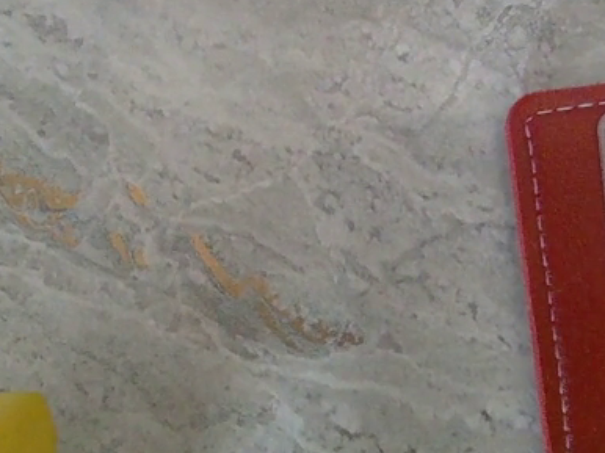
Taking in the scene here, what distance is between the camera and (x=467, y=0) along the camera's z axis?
9.7 centimetres

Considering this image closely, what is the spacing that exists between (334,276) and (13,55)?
0.068m

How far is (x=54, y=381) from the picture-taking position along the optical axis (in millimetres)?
113

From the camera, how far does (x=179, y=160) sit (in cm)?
10.7

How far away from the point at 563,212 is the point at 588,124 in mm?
14

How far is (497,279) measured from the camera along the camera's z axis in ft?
0.328

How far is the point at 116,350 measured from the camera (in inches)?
4.36

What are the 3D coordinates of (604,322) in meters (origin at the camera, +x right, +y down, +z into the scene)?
(0.046, 0.015, 0.092)

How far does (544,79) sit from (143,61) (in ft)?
0.221

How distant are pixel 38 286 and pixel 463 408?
7.7cm

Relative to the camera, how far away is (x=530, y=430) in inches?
3.98

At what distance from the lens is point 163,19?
0.345 feet

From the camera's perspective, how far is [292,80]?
0.337ft

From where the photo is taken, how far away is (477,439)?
10.3 cm

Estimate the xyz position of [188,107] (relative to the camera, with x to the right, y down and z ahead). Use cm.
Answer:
(-1.9, -2.0, 10.6)

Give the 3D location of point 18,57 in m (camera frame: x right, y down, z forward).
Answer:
(-0.050, -0.030, 0.110)

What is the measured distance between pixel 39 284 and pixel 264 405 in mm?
45
